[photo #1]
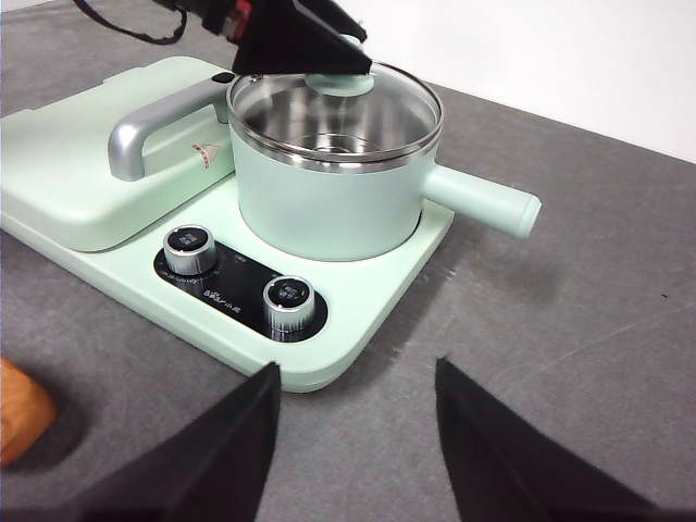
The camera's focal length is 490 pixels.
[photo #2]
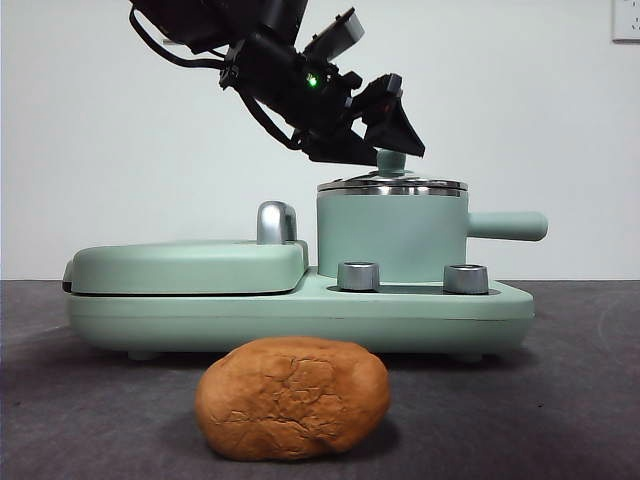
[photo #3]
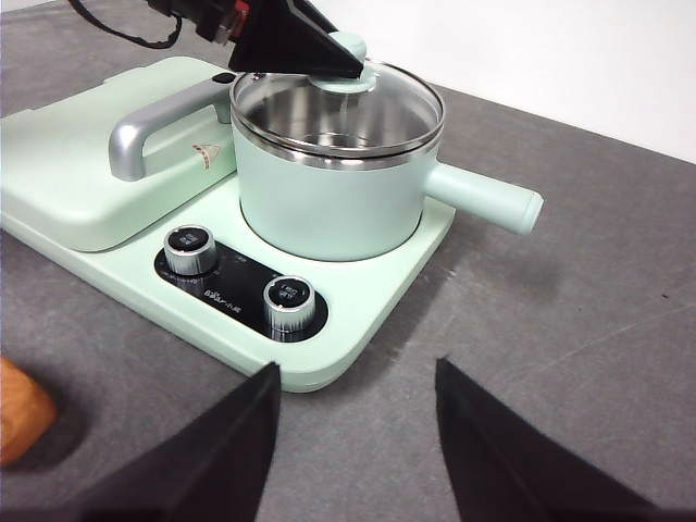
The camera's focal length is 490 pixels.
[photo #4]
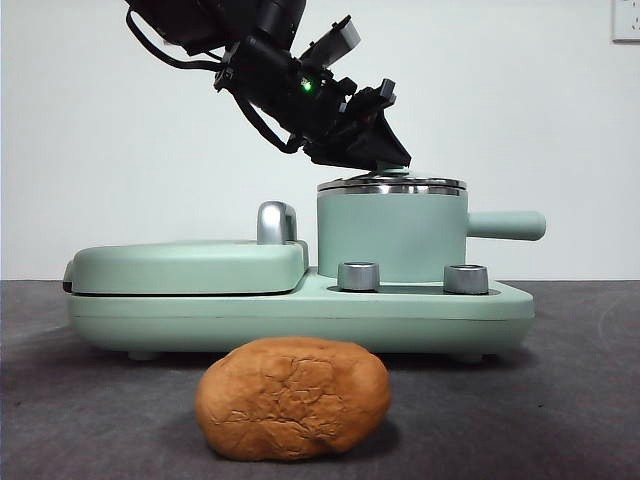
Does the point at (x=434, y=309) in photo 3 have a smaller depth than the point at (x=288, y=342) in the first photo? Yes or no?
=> no
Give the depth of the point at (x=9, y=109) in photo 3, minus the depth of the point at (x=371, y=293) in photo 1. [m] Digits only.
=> 0.240
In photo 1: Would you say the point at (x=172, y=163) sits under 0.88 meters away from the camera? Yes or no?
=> yes
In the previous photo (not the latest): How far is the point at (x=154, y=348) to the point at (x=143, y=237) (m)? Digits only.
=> 0.082
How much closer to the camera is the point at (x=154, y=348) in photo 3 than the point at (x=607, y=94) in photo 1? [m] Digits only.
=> 0.303
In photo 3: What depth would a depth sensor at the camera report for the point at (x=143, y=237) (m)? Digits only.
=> 0.364
